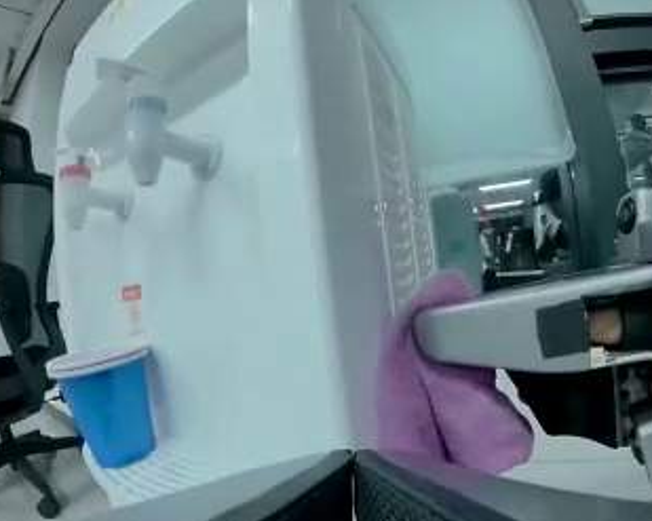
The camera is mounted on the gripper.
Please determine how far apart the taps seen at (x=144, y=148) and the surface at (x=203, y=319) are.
10.6 centimetres
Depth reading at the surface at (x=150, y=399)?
22.6 centimetres
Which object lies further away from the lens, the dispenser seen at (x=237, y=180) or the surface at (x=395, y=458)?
The dispenser seen at (x=237, y=180)
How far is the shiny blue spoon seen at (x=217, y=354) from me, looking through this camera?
Not in frame
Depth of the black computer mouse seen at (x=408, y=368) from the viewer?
Not found
